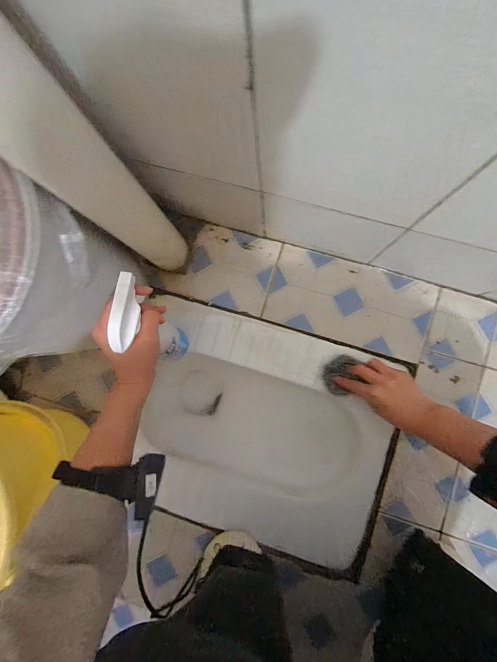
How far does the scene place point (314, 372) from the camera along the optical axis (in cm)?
52.4

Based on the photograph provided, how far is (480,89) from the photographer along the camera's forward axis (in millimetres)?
196

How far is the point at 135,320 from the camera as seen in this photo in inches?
13.26

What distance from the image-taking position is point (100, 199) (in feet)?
1.086

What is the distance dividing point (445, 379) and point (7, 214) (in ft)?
2.121

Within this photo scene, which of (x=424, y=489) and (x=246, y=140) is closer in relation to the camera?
(x=246, y=140)

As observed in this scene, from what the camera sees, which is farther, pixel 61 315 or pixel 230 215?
pixel 230 215

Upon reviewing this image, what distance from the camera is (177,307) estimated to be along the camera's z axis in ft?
1.750

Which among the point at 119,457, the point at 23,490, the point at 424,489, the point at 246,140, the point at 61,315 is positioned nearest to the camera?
the point at 246,140

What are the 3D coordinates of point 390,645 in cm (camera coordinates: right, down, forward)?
(21.3, 47.1, 41.7)

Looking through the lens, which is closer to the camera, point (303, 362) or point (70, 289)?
point (70, 289)

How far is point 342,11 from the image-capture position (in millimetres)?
192

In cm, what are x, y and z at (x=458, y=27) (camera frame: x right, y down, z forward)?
(13.5, -19.5, 17.9)

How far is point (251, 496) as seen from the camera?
558mm

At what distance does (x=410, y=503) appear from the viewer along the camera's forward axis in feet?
1.580

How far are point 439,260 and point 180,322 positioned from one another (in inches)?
19.39

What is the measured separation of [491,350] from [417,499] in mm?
291

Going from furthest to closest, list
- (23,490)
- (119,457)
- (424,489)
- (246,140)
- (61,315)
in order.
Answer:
1. (23,490)
2. (424,489)
3. (119,457)
4. (61,315)
5. (246,140)

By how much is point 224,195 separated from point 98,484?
41.7 cm

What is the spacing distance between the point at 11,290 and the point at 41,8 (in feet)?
0.748

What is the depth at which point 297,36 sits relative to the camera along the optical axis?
0.204 metres

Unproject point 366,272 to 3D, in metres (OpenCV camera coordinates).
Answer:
(0.219, -0.109, 0.516)

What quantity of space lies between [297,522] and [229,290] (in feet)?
1.512
